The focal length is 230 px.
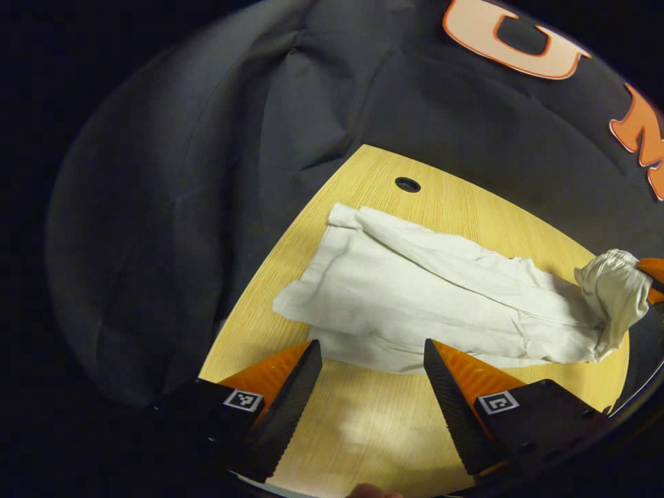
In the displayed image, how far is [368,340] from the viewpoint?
202 mm

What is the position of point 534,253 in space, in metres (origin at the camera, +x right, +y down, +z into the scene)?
(0.444, 0.009, 0.339)

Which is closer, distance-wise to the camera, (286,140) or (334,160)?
(286,140)

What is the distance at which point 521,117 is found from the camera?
264 mm

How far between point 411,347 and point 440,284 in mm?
110

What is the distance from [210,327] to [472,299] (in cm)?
78.9

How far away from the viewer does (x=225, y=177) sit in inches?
17.38

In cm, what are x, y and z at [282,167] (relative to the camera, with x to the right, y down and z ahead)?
(-11.5, -20.0, 45.1)

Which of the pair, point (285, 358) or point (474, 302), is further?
point (474, 302)

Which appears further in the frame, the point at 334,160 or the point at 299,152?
the point at 334,160

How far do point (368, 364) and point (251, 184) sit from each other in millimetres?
469

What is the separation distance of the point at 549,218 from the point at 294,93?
0.790m

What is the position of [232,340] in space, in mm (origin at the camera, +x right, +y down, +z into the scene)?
(-104, 101, 189)

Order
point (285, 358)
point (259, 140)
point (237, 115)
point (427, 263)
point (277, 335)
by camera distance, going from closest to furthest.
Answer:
1. point (285, 358)
2. point (277, 335)
3. point (427, 263)
4. point (237, 115)
5. point (259, 140)

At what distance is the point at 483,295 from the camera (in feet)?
0.824

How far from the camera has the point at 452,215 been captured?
384 mm

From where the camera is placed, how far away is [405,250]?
0.289m

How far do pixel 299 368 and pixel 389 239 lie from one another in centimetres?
23.2

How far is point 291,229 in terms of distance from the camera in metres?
0.305

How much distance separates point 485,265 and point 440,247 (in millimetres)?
88

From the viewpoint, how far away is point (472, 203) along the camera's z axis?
1.411 ft

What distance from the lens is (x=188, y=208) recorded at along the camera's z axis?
1.321ft

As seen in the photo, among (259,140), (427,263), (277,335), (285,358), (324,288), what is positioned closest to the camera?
(285,358)
